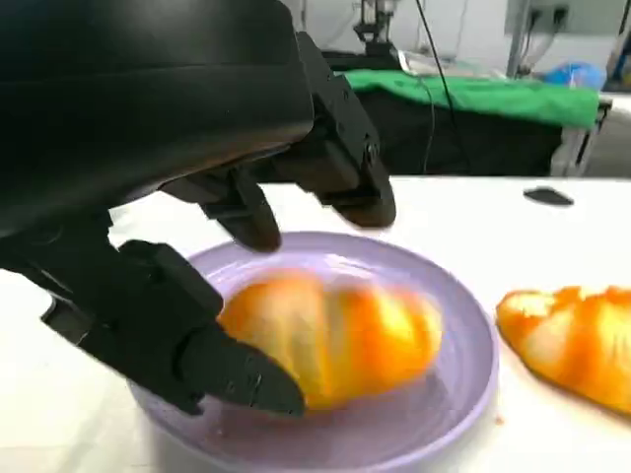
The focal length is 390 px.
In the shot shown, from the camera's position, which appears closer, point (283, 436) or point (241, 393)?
point (241, 393)

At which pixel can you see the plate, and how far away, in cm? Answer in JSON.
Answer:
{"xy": [464, 395], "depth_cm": 17.9}

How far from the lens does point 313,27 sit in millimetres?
1793

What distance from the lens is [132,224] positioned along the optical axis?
369 millimetres

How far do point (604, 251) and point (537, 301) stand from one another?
19.0cm

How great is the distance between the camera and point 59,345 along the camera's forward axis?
0.223m

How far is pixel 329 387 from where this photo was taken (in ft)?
0.477

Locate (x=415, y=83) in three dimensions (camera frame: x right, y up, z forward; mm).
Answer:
(189, 310, 771)

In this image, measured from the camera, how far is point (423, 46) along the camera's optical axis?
1.773 m

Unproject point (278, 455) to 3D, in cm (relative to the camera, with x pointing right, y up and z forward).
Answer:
(-1.8, -9.3, 16.3)

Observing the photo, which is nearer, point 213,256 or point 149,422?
point 149,422

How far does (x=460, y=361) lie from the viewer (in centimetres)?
20.5

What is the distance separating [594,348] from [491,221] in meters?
0.239

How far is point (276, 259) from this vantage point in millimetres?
293

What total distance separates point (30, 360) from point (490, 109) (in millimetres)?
789

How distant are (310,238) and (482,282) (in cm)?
13.9

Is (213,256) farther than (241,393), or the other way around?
(213,256)

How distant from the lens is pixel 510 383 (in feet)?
0.684

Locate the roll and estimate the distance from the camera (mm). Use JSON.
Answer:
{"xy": [335, 334], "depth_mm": 149}
